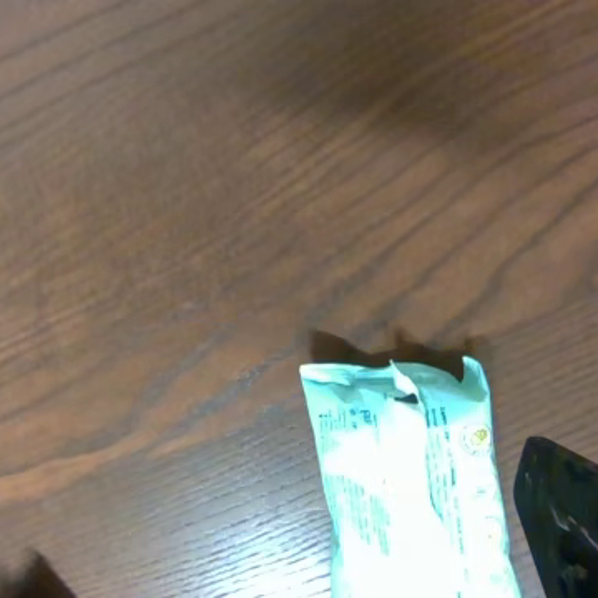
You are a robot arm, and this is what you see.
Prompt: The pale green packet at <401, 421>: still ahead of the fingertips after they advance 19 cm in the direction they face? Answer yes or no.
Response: no

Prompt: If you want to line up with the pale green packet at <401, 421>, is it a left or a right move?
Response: right

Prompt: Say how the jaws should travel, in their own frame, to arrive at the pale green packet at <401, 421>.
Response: right by 6.8 cm, then down by 6.7 cm, then forward by 10.8 cm

